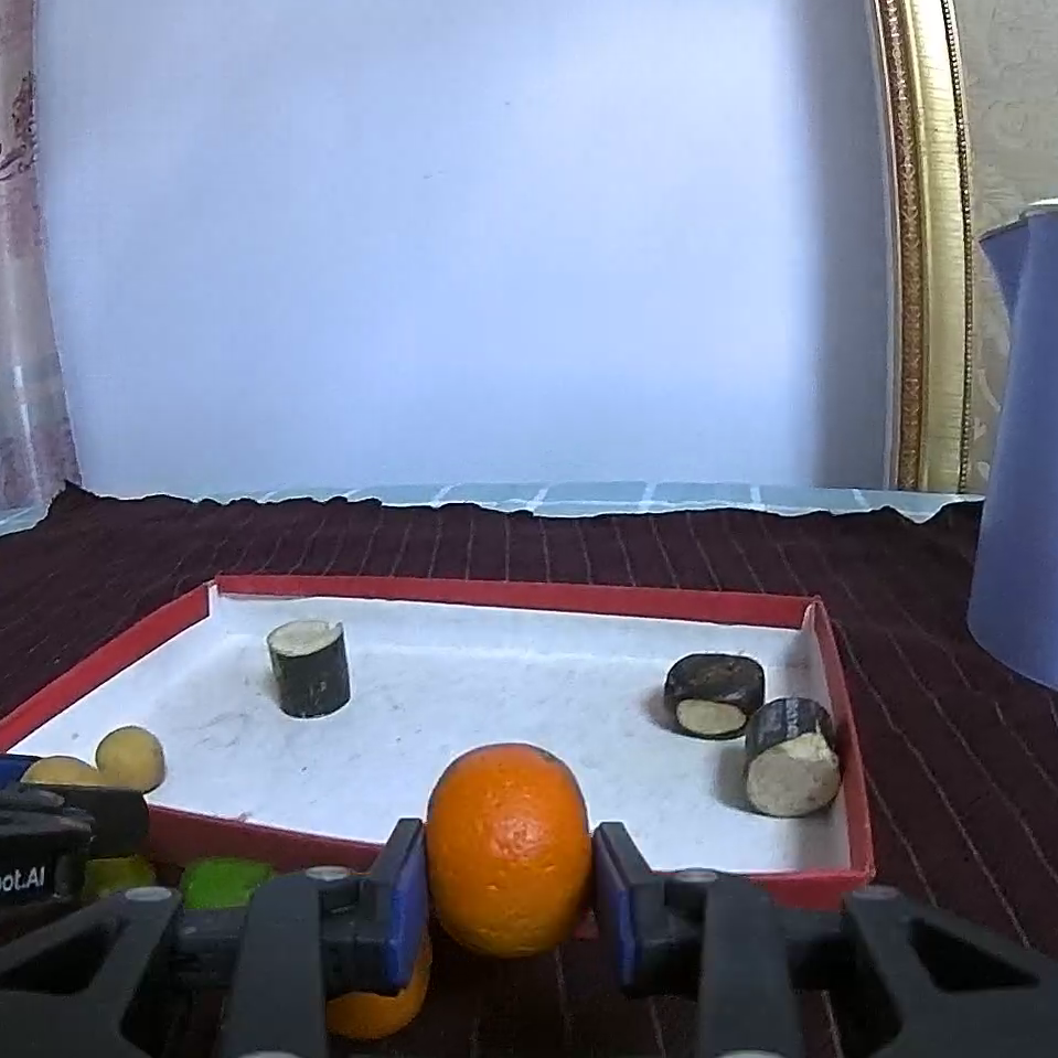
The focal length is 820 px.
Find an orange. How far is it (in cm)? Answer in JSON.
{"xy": [511, 851], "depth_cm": 12.7}
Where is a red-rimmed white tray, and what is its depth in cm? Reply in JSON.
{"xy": [456, 666], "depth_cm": 39.5}
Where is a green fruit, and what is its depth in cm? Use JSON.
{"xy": [216, 880], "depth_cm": 21.8}
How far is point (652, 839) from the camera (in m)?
0.27
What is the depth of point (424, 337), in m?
0.97
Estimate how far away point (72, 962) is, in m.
0.07
